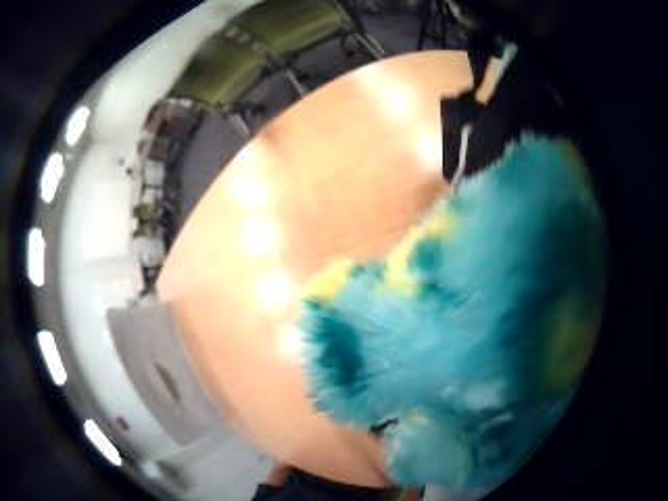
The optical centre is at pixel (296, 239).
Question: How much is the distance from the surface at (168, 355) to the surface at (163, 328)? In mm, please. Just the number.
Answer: 57

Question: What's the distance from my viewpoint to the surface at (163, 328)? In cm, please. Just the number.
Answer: 23.4

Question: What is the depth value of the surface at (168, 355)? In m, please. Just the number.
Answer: 0.216

